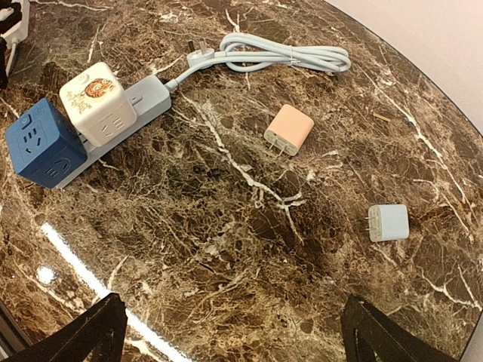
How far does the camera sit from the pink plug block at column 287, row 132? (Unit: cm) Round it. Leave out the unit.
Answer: 27
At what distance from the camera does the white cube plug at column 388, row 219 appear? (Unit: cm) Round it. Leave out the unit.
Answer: 25
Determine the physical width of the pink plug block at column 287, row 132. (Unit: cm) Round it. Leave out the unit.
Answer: 4
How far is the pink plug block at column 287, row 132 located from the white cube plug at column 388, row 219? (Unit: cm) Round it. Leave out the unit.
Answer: 15
